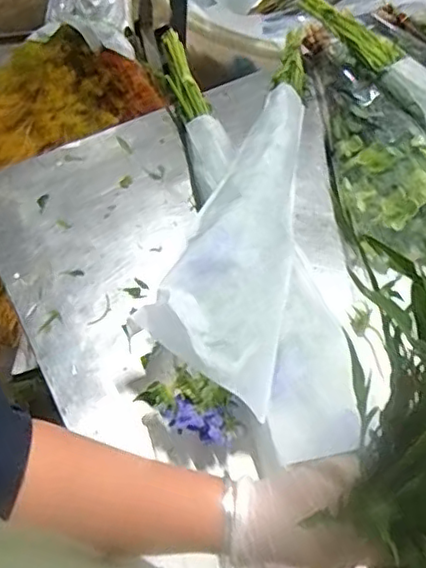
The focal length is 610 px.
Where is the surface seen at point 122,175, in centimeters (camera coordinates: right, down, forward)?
(-11.7, -14.0, 76.7)

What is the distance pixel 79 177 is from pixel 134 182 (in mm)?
72

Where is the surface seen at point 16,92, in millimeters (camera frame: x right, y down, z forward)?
(-410, -399, 1216)

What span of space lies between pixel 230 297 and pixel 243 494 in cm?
23.0

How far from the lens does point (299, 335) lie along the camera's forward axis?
0.636 metres

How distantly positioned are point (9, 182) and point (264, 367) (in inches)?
16.24

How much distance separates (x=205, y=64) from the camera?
51.61 inches

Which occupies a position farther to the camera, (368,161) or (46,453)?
(368,161)

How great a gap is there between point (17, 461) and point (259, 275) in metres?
0.327

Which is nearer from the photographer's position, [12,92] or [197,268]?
[197,268]

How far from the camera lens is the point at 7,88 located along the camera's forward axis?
1.206 metres

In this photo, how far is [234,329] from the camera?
58.4 centimetres

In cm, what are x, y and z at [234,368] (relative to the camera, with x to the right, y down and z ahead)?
(1.9, 7.6, 57.3)

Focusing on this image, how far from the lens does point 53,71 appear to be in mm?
1275

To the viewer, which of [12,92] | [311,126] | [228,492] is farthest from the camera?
[12,92]

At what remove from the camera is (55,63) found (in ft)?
4.234

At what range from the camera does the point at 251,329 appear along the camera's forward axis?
590 millimetres

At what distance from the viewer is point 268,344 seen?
0.599 meters

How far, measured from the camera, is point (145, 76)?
143.4 centimetres

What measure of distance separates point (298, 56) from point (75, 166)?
35.4 cm

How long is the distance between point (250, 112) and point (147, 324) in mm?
409

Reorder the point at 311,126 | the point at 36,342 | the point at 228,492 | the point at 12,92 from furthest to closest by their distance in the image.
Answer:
the point at 12,92 → the point at 311,126 → the point at 36,342 → the point at 228,492

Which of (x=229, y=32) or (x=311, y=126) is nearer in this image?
(x=311, y=126)
